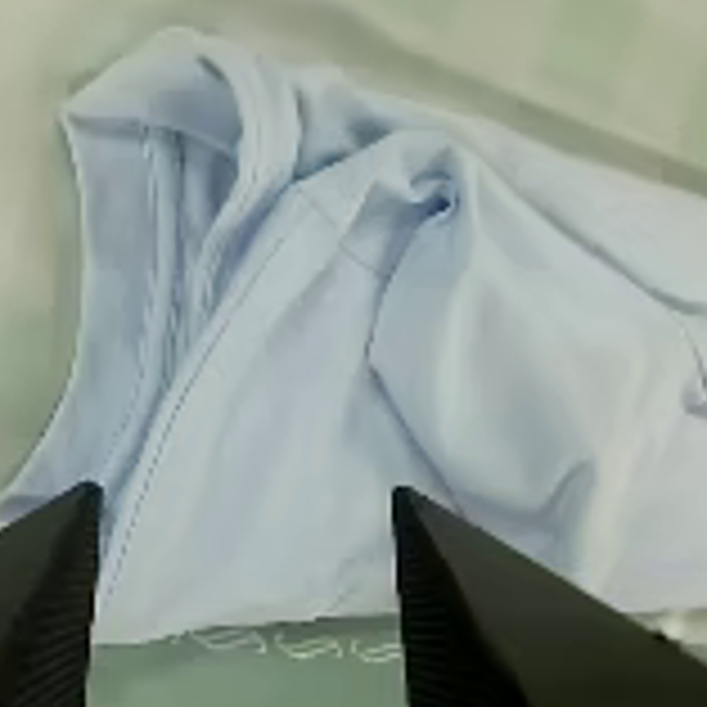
the point at (x=430, y=267) depth (from camera) (millimetres) = 367
extra depth of the point at (x=547, y=173) over the point at (x=231, y=132) (millimetres) = 77
proximity winner the point at (x=619, y=380) vs the point at (x=186, y=168) = point at (x=186, y=168)
the point at (x=231, y=668) depth (millimetres) = 374
depth at the point at (x=655, y=236) (millimetres) = 422
line length the point at (x=619, y=380) to the point at (x=547, y=173) (millimetres) = 85
